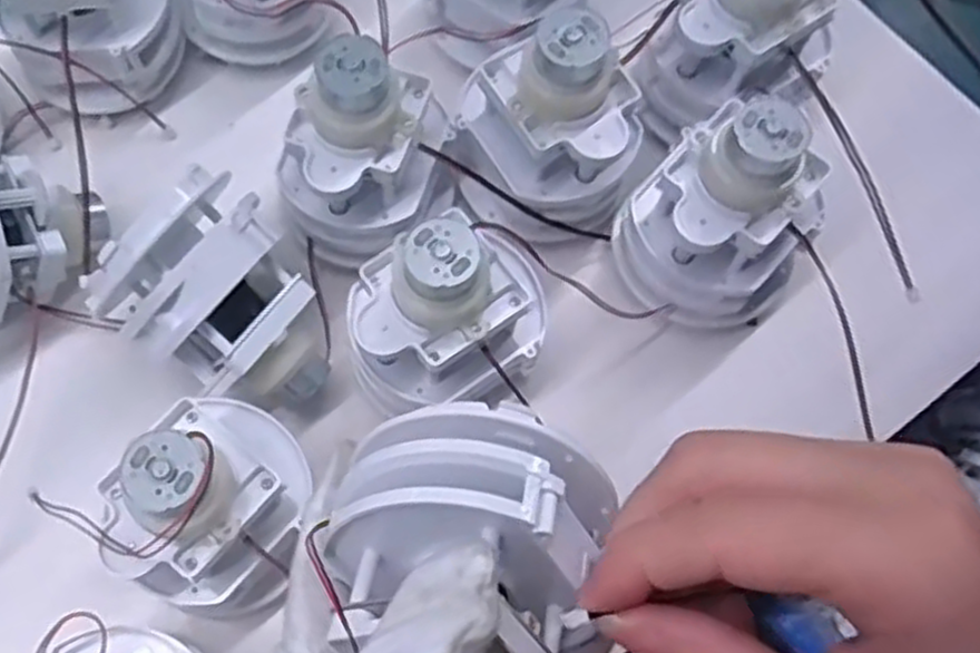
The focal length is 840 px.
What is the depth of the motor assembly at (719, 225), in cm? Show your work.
Opposite edges: (793, 102), (655, 308)
True size ~ 8.9 cm
Size in pixels = sqrt((793 - 655)**2 + (308 - 102)**2) = 248 px
Depth = focal length * true size / size in pixels = 840 * 8.9 / 248 = 30.1 cm
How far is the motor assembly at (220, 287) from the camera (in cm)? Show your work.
Opposite edges: (110, 240), (321, 388)
True size ~ 9.3 cm
Size in pixels = sqrt((321 - 110)**2 + (388 - 240)**2) = 258 px
Depth = focal length * true size / size in pixels = 840 * 9.3 / 258 = 30.3 cm
